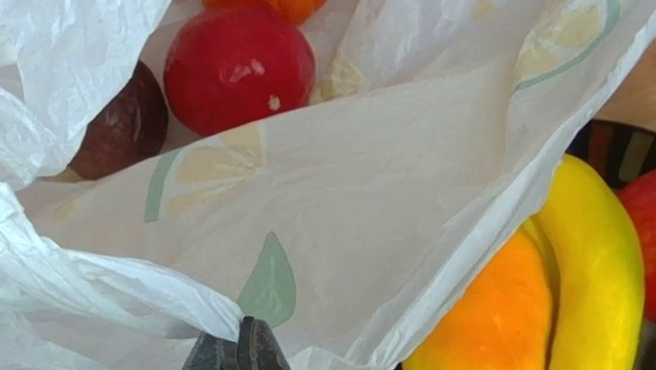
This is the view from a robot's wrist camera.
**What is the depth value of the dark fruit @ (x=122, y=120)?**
about 14.0 inches

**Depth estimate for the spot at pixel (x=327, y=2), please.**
about 16.6 inches

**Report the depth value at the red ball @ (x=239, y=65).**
about 13.8 inches

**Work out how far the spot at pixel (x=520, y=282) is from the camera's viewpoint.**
about 13.4 inches

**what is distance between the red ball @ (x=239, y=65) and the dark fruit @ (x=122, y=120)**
about 2.5 inches

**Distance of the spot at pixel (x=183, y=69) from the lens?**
about 14.0 inches

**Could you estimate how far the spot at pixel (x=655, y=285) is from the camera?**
about 13.7 inches

